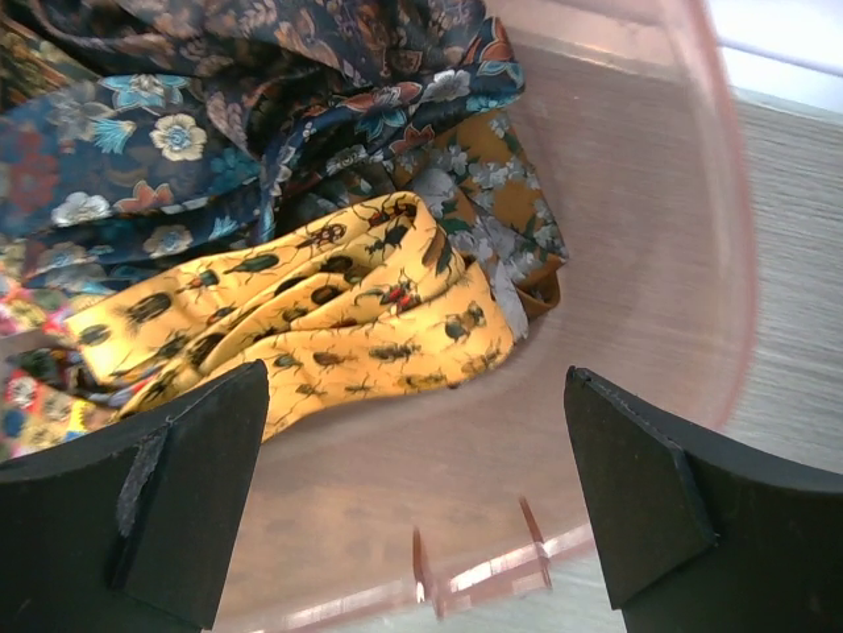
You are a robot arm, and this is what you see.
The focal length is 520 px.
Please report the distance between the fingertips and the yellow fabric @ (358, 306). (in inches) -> 3.4 inches
